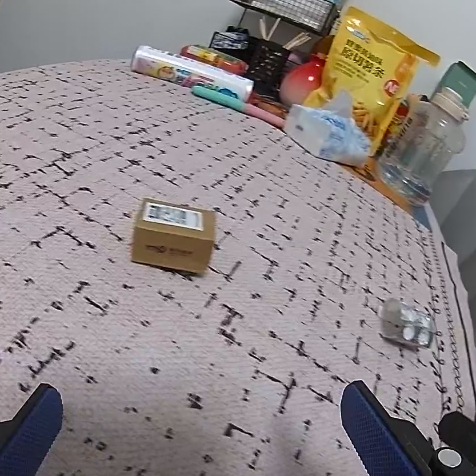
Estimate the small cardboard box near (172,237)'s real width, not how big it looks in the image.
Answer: The real-world width of the small cardboard box near (172,237) is close to 4.5cm.
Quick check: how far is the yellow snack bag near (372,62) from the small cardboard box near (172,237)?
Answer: The yellow snack bag near (372,62) and the small cardboard box near (172,237) are 64.5cm apart.
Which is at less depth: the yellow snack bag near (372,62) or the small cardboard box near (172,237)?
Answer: Looking at the yellow snack bag near (372,62) and the small cardboard box near (172,237), the camera sits closer to the small cardboard box.
